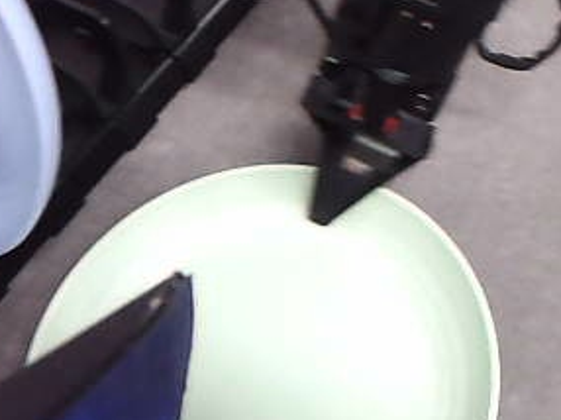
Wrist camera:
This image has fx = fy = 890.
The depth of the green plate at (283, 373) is 16 inches.
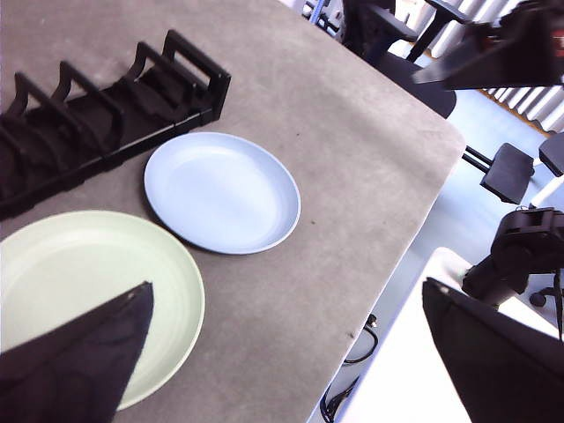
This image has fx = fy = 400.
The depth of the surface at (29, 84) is 17 inches.
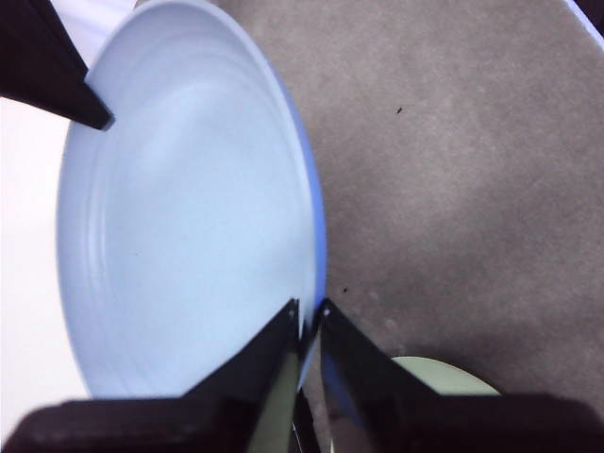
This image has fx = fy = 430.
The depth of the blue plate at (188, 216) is 8 inches.
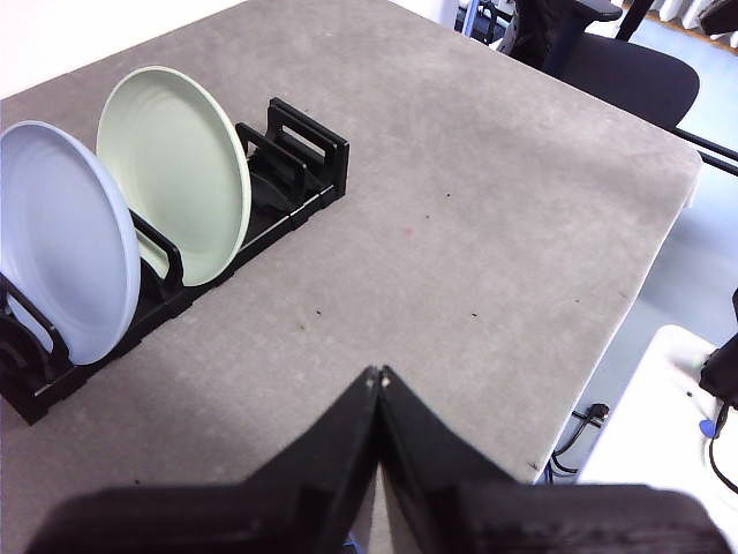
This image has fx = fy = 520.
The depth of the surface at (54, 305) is 18 inches.
